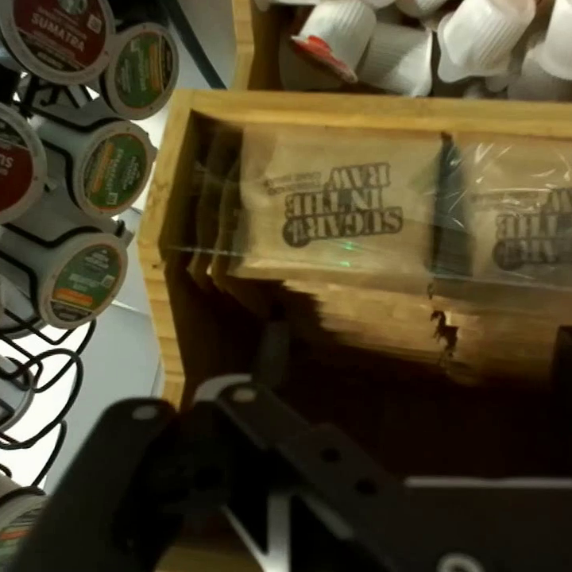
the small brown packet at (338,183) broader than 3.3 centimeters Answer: Yes.
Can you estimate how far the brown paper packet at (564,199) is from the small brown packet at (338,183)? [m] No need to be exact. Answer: The segment joining the small brown packet at (338,183) and the brown paper packet at (564,199) has a length of 0.06 meters.
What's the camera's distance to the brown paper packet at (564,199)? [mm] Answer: The distance between the lens and the brown paper packet at (564,199) is 164 millimeters.
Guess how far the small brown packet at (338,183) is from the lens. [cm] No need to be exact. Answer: Measured from the camera, the small brown packet at (338,183) is 18 centimeters away.
